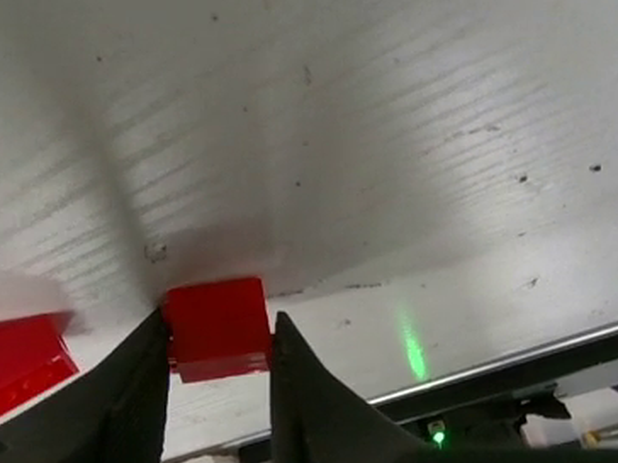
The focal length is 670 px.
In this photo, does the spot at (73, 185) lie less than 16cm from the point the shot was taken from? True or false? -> true
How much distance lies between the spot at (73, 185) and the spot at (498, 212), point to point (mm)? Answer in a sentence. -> A string stretched from the spot at (73, 185) to the spot at (498, 212) would measure 84mm.
